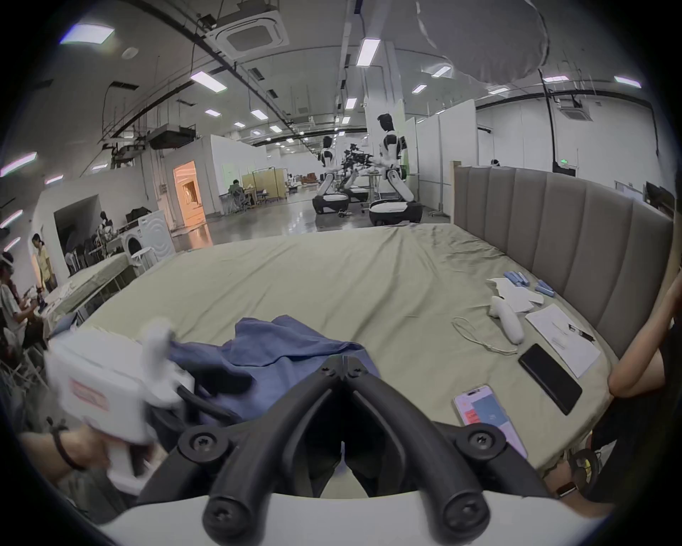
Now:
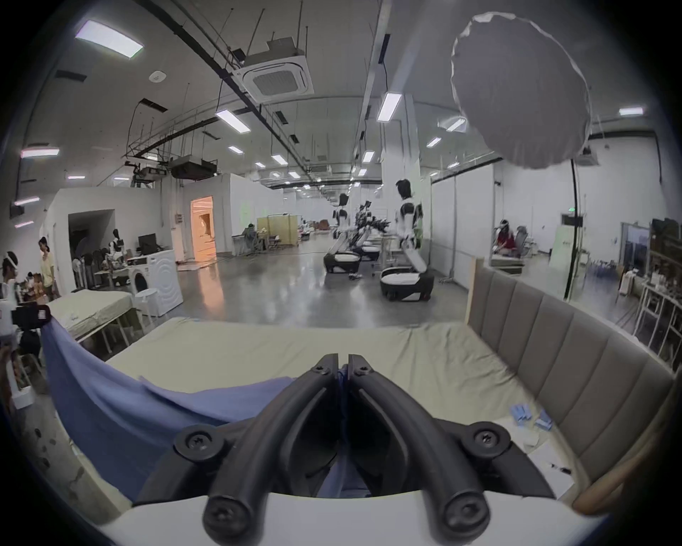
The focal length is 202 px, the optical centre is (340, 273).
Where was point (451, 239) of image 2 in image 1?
[438, 174]
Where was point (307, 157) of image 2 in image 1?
[287, 111]
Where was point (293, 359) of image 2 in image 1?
[282, 252]
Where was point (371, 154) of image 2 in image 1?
[353, 100]
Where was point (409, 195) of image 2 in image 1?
[392, 128]
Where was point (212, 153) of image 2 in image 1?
[189, 119]
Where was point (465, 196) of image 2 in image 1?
[448, 129]
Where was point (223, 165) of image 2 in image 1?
[202, 129]
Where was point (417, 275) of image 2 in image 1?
[404, 204]
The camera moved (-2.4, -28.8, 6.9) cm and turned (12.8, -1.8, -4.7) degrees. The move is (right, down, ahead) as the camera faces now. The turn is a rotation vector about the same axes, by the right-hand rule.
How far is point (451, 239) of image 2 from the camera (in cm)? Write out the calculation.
Match in image 1: (438, 174)
Lens distortion: too large to triangulate
Depth by eye: about 316.6 cm
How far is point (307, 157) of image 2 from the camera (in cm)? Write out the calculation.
Match in image 1: (287, 111)
Lens distortion: too large to triangulate
Depth by eye: about 777.0 cm
